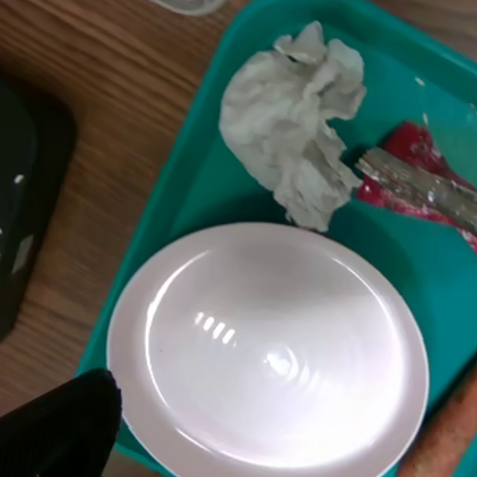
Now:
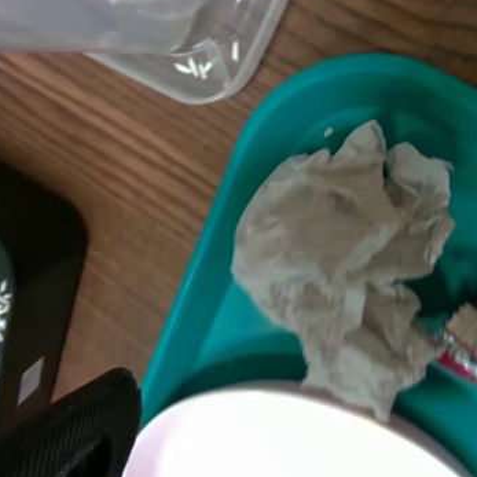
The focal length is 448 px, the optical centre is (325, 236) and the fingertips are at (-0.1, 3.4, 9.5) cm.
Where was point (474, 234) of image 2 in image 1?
[376, 111]
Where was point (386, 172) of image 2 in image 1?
[325, 56]
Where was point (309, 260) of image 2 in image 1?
[283, 99]
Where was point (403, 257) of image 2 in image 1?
[337, 106]
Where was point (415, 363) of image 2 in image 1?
[344, 181]
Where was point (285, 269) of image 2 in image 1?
[265, 109]
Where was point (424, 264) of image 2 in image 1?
[349, 111]
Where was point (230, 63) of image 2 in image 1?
out of view
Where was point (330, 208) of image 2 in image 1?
[291, 73]
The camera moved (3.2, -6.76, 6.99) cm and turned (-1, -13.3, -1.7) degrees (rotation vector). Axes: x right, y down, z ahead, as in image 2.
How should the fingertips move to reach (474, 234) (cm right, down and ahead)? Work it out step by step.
Match in image 1: (376, 111)
Lens distortion: small
Corrected for the turn = (376, 111) rotated by (1, 13.3, 1.7) degrees = (491, 98)
Parallax in y = 98 − 234 = -136 px
Pixels from centre = 98 − 236 = -138 px
Depth = (focal length × move down − pixels from centre × move ahead) ÷ parallax = (448 × (-6.76) − (-138) × 6.99) ÷ (-136) = (-3028.48 − (-964.62)) ÷ (-136) = -2063.86 ÷ (-136) = 15.2 cm
Right of the camera = (x − centre x) × depth ÷ focal length = (474 − 325) × 15.2 ÷ 448 = 5.1 cm
Down from the camera = (y − centre y) × depth ÷ focal length = (234 − 236) × 15.2 ÷ 448 = -0.1 cm
From the fingertips = (right, down, depth) − fingertips = (5.1, -0.1, 15.2) − (-0.1, 3.4, 9.5) = (5.2, -3.5, 5.7) cm
Between the fingers? no
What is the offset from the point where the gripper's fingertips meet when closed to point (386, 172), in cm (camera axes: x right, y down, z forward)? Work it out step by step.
Match in image 1: (325, 56)
Lens distortion: small
Corrected for the turn = (325, 56) rotated by (1, 13.3, 1.7) degrees = (437, 43)
Parallax in y = 43 − 172 = -129 px
Pixels from centre = 43 − 236 = -193 px
Depth = (focal length × move down − pixels from centre × move ahead) ÷ parallax = (448 × (-6.76) − (-193) × 6.99) ÷ (-129) = (-3028.48 − (-1349.07)) ÷ (-129) = -1679.41 ÷ (-129) = 13.0 cm
Right of the camera = (x − centre x) × depth ÷ focal length = (386 − 325) × 13.0 ÷ 448 = 1.8 cm
Down from the camera = (y − centre y) × depth ÷ focal length = (172 − 236) × 13.0 ÷ 448 = -1.9 cm
From the fingertips = (right, down, depth) − fingertips = (1.8, -1.9, 13.0) − (-0.1, 3.4, 9.5) = (1.9, -5.3, 3.5) cm
Between the fingers? no
